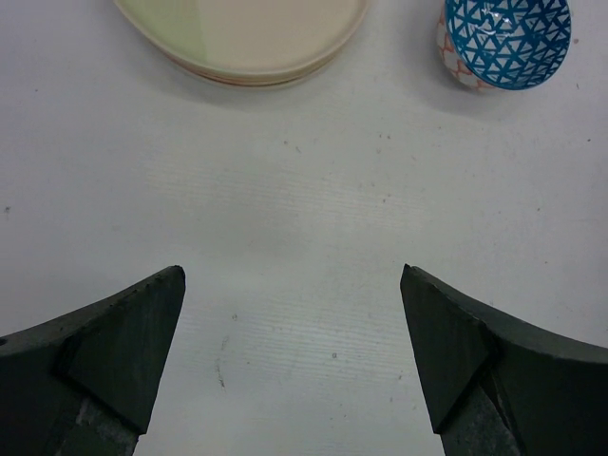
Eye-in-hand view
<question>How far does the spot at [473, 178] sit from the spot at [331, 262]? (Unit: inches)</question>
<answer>6.3in</answer>
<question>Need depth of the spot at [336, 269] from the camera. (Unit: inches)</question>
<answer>12.8in</answer>
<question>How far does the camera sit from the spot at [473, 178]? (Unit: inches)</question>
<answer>13.9in</answer>
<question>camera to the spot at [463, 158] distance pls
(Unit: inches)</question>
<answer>13.8in</answer>
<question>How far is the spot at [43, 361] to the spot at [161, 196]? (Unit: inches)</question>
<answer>9.7in</answer>
